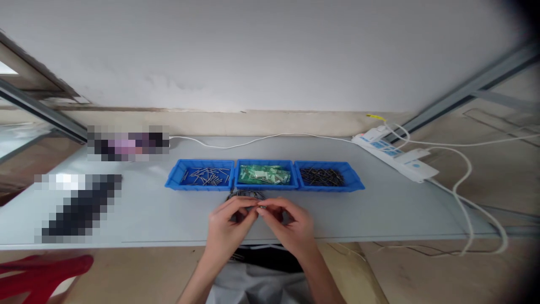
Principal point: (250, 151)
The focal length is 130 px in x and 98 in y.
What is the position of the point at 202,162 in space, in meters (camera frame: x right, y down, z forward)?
(-0.131, 0.039, 0.363)

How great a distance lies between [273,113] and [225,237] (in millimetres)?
408

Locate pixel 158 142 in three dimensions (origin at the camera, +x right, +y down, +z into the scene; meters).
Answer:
(-0.299, -0.041, 0.431)

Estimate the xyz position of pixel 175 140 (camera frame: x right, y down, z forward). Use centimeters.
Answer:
(-24.2, -5.0, 43.0)

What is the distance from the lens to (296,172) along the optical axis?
0.325 metres

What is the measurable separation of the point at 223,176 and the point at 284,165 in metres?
0.173

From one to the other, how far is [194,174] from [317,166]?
0.340 metres

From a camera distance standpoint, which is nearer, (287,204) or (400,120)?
(287,204)

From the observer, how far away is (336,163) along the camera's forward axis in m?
0.362

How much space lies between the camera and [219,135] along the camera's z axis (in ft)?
1.652

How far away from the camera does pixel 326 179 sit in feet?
1.173

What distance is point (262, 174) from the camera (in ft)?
1.076

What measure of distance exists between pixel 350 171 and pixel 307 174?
10.3 centimetres

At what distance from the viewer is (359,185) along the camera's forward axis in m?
0.314

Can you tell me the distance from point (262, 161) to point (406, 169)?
1.398ft

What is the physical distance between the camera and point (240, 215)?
27.2 centimetres

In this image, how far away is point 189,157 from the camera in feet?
1.505

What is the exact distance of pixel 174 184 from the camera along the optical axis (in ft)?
1.037

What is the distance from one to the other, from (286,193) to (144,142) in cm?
44.9
